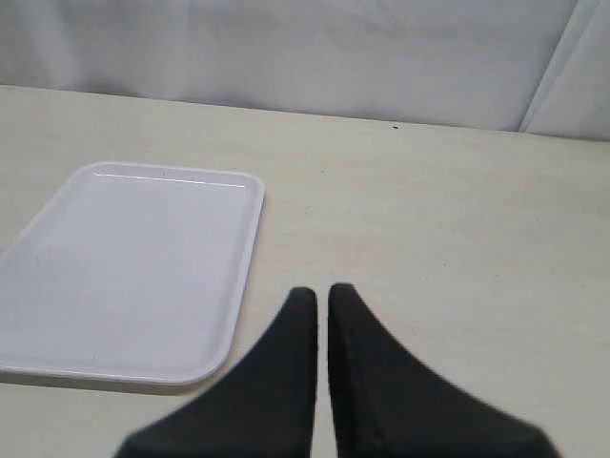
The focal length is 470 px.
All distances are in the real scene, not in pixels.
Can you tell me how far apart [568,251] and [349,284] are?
0.232 m

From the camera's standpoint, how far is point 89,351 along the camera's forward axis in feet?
1.106

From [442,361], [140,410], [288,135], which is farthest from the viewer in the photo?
[288,135]

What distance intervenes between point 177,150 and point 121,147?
68mm

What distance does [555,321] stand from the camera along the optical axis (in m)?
0.393

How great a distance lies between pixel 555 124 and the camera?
26.55 inches

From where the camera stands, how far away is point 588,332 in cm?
38.5

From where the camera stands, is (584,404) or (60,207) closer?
(584,404)

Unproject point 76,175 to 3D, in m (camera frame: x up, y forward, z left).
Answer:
(0.038, 0.500, 0.240)

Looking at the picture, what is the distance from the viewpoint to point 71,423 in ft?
0.967

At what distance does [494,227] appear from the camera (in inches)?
19.49

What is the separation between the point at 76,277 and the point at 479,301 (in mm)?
341

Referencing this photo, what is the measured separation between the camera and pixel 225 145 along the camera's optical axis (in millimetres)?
607

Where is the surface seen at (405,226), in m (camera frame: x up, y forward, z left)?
(-0.016, 0.486, -0.105)

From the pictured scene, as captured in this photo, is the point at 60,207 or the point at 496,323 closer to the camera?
the point at 496,323

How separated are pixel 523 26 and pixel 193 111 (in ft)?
1.503

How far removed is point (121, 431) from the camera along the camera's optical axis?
0.293 m

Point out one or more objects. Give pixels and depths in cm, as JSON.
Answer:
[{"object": "tray", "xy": [124, 267], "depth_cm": 40.7}]
